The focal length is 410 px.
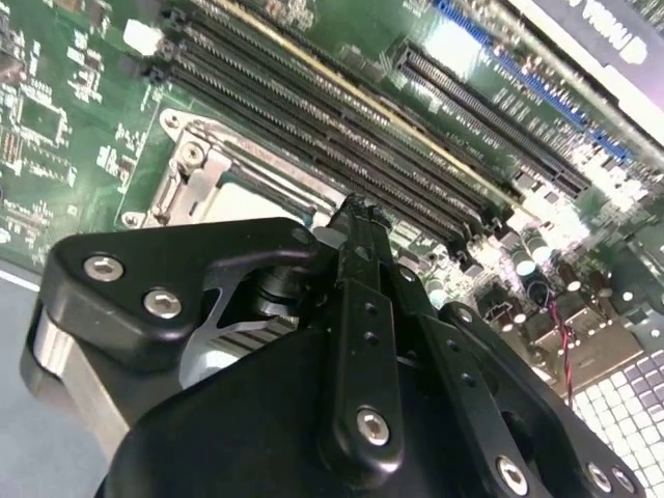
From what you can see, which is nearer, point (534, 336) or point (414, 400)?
point (414, 400)

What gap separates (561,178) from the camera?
0.15m

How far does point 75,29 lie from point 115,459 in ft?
0.49

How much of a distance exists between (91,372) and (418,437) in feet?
0.18

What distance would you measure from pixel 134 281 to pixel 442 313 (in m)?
0.08

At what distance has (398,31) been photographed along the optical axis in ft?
0.45

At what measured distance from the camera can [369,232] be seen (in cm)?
13.5

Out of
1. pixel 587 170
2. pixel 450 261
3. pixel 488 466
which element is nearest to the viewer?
pixel 488 466

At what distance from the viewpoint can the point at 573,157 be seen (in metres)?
0.16

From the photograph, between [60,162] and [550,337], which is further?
[550,337]

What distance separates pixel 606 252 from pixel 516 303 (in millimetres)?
45

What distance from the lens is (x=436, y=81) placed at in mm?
137

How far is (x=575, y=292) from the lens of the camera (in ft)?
0.63

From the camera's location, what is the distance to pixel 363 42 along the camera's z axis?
0.14 metres

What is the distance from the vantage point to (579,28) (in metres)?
0.07

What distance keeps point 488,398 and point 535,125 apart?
0.374ft

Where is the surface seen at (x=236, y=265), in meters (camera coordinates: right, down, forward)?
(-0.021, 0.004, 0.091)

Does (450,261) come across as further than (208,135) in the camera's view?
Yes

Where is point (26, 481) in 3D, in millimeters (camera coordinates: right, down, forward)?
(-118, 91, 158)

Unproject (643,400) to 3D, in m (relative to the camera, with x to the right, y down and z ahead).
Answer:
(0.128, 0.063, 0.165)

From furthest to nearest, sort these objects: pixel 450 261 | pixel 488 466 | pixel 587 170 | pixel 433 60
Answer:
pixel 450 261
pixel 587 170
pixel 433 60
pixel 488 466

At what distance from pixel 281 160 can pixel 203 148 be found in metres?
0.03

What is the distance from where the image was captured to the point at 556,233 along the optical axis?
181 mm
